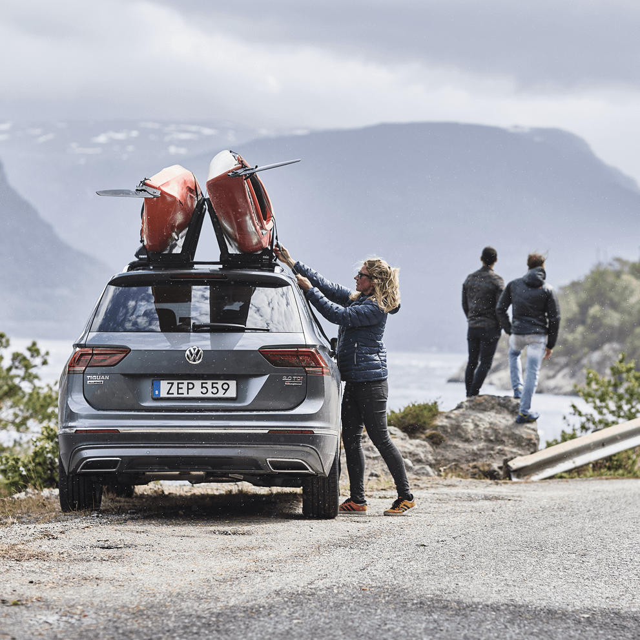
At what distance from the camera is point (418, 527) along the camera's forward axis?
1141cm

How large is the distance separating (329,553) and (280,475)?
5.46ft

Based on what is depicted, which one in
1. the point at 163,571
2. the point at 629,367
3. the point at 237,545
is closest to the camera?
the point at 163,571

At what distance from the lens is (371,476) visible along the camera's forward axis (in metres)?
18.6

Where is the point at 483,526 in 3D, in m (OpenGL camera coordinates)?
(1.21, -1.53, -11.70)

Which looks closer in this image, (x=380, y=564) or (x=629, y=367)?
(x=380, y=564)

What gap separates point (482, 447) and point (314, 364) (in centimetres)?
1078

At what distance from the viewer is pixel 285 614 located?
614cm

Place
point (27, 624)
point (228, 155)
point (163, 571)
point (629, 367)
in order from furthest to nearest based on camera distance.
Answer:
point (629, 367) > point (228, 155) > point (163, 571) > point (27, 624)

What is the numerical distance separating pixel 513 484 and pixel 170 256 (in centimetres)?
795

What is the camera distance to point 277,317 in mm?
10742

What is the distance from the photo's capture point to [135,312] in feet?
34.7

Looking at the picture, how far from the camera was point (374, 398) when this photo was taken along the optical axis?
1268cm

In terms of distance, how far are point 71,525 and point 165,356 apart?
1.27 meters

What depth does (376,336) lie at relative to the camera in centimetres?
1280

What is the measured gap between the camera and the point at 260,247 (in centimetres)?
1280

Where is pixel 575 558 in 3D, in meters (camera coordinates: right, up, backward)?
(1.48, -1.38, -9.12)

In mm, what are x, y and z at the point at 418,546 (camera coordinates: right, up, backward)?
(604, -1387, -9648)

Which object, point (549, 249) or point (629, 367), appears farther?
point (629, 367)

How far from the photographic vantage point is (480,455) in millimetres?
20953

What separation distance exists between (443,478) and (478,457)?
1.84 meters

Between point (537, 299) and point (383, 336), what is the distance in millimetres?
8490

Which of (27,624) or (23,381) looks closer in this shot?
(27,624)
